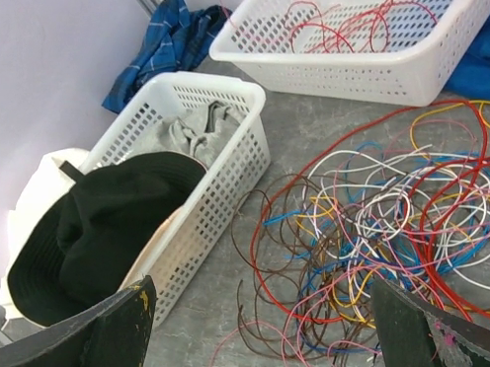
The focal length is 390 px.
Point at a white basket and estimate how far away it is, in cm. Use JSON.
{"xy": [409, 74], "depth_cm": 36.7}
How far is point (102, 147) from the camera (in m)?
0.571
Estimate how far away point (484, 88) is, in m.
0.407
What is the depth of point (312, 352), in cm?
37.7
